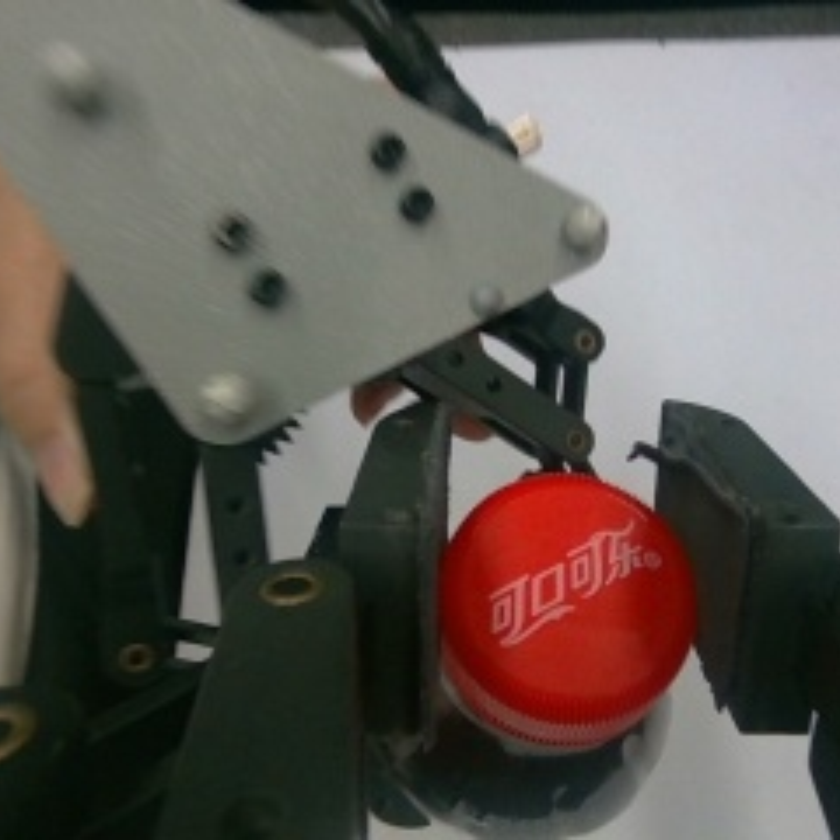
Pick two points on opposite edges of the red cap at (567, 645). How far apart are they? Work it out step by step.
Actual span ≈ 3.2 cm
Edges: (567, 470), (567, 750)
Span in the image = 750 - 470 = 280 px
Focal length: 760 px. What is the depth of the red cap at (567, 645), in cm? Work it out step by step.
Distance = focal length × actual span / span in the image = 760 × 3.2 / 280 = 8.7 cm
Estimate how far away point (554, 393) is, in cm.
18.4
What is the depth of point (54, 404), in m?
0.155
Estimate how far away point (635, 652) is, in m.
0.083
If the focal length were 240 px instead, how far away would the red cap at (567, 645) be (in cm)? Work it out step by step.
Distance = focal length × actual span / span in the image = 240 × 3.2 / 280 = 2.7 cm
